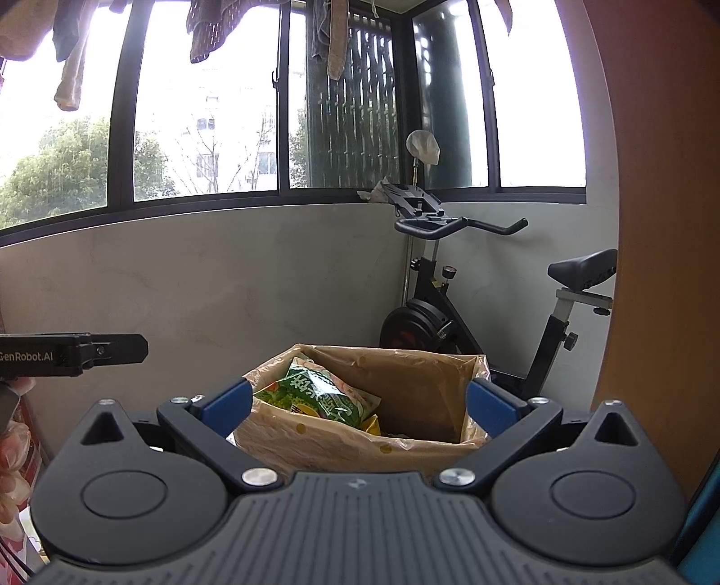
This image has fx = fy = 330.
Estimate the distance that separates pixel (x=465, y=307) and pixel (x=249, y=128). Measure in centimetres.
Roughly 126.8 cm in a straight line.
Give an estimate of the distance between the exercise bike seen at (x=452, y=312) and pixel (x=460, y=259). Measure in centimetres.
roughly 37.5 cm
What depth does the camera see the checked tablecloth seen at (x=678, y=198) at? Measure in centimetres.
I can't see the checked tablecloth here.
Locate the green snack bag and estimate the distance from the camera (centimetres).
(x=317, y=398), 41.3 cm
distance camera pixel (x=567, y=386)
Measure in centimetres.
About 108.3 cm.
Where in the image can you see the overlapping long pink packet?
I can't see the overlapping long pink packet here.
